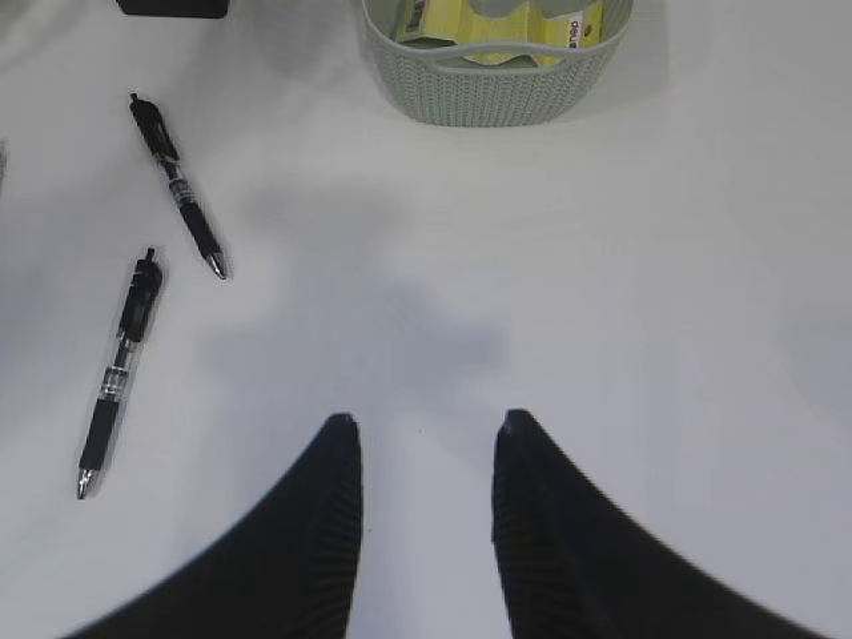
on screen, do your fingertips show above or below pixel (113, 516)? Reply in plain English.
The fingertips appear above pixel (113, 516) in the photo.

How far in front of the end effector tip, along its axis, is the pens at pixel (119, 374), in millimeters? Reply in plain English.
The axial distance from the jaws to the pens at pixel (119, 374) is 228 millimeters.

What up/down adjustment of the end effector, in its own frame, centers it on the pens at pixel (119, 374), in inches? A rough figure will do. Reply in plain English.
For the arm to point straight at the pens at pixel (119, 374), its up/down shift in the gripper's frame is 5 inches down.

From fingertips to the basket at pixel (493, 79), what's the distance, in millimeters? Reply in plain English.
The gap between the jaw tips and the basket at pixel (493, 79) is about 283 millimeters.

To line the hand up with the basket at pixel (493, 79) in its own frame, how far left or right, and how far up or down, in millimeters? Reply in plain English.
The sideways and vertical offset from the gripper's axis to the basket at pixel (493, 79) is 44 millimeters right and 31 millimeters up.

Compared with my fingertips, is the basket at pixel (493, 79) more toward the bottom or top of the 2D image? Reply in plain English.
The basket at pixel (493, 79) is nearer the top of the 2D image than the fingertips.

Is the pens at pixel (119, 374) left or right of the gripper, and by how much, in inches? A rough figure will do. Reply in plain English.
For the fingers to line up with the pens at pixel (119, 374), the hand should shift 7 inches left.

